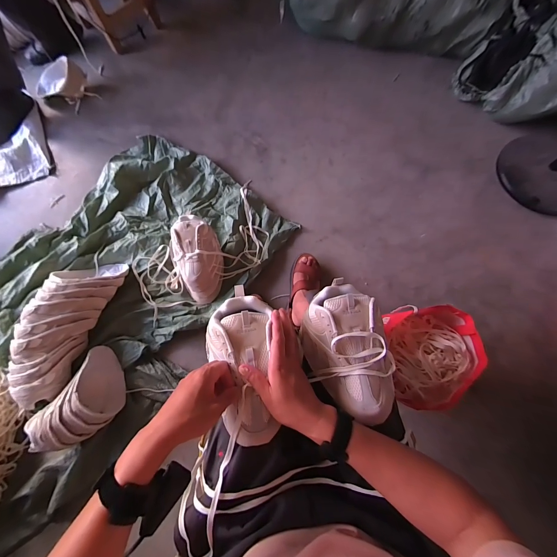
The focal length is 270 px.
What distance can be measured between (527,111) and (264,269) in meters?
1.301

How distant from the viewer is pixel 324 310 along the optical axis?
0.445 metres

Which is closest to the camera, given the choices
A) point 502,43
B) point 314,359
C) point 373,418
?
point 373,418

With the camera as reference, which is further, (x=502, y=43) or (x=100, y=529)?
(x=502, y=43)

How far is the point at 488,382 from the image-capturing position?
1.022m

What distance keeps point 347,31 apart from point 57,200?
56.97 inches

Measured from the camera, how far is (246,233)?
1037 mm

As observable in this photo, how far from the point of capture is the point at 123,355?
0.885 metres

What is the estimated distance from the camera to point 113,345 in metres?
0.893

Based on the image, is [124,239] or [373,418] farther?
[124,239]

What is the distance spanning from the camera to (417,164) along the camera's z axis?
3.761ft

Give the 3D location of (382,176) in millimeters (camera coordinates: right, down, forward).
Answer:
(445, -437, 1168)

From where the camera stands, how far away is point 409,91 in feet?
4.229

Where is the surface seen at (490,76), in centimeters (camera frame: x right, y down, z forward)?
(92.9, -88.3, 119.1)

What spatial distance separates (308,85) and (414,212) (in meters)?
0.777

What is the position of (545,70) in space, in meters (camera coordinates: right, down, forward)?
(1.019, -0.793, 1.037)

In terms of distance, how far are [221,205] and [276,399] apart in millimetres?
850

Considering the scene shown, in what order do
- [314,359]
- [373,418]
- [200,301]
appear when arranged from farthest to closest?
[200,301], [314,359], [373,418]

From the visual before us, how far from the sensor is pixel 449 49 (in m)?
1.258

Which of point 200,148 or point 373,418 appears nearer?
point 373,418

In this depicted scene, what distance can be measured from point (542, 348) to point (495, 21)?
1.309 metres

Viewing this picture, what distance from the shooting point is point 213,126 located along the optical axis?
47.04 inches

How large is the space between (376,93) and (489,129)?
0.547 m
